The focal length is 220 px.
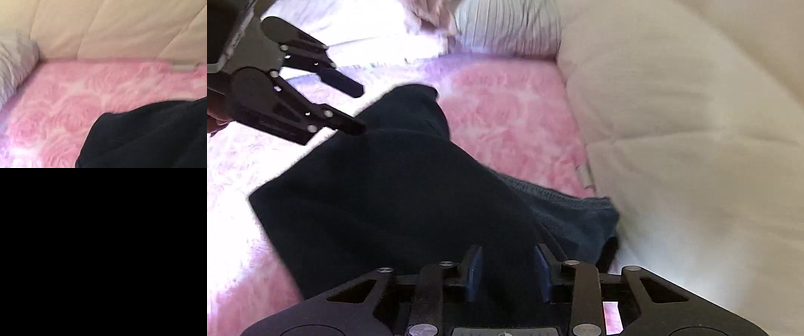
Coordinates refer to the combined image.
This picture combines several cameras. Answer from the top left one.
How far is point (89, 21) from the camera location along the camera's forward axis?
18.71 inches

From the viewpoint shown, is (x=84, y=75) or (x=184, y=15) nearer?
(x=184, y=15)

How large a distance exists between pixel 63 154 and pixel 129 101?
0.551 ft

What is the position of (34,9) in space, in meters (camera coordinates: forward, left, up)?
(0.535, 0.183, 0.198)

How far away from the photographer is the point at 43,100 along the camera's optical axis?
21.18 inches

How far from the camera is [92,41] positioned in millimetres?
497

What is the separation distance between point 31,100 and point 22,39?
0.588ft

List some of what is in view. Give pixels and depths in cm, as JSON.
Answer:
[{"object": "pink floral bedspread", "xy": [75, 103], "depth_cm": 49.1}, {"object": "cream quilted duvet", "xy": [146, 2], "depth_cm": 38.8}]

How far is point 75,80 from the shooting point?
53.7 cm

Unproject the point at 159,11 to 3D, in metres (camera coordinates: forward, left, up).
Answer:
(0.382, -0.096, 0.137)

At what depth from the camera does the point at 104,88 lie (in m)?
0.49

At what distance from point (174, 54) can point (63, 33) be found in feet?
0.89

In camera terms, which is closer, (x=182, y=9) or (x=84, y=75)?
(x=182, y=9)

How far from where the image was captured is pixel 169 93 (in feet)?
1.32

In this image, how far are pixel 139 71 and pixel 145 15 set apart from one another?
126mm

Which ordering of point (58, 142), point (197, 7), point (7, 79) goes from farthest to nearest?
point (7, 79), point (58, 142), point (197, 7)

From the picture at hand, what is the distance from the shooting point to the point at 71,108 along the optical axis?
1.598 feet

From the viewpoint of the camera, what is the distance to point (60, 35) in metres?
0.54
